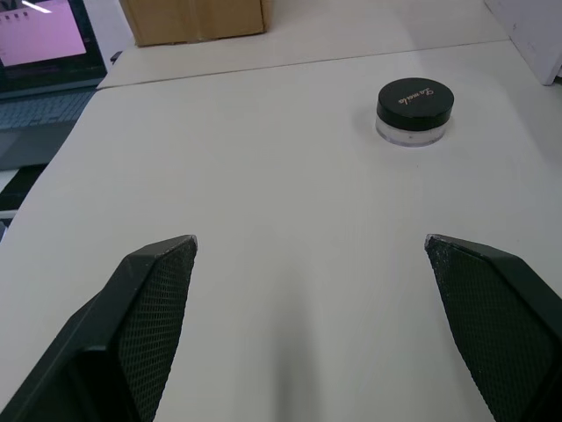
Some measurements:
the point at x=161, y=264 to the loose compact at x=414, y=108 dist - 0.218 meters
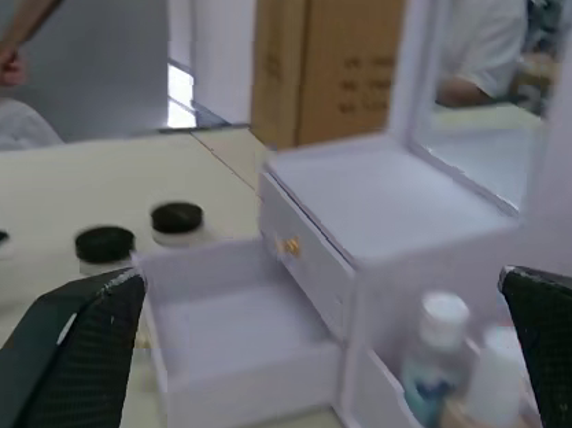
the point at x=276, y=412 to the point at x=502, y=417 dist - 0.138 meters
